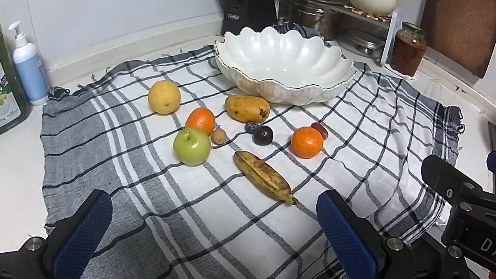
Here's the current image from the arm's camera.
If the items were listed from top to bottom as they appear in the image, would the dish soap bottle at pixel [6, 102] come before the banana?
Yes.
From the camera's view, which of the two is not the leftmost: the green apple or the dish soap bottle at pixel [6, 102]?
The green apple.
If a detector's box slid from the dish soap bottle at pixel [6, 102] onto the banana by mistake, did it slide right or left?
Right.
